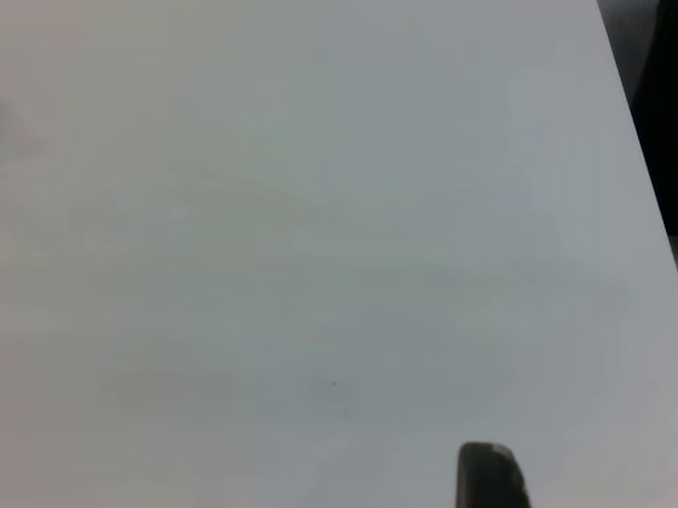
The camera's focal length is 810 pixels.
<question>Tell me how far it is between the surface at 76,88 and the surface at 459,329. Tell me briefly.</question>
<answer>Close to 32.9 cm.</answer>
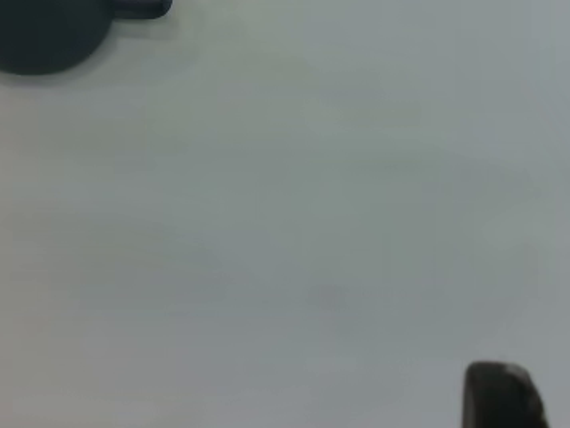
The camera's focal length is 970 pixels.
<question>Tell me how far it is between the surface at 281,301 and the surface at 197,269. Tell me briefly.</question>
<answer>Close to 4.6 cm.</answer>
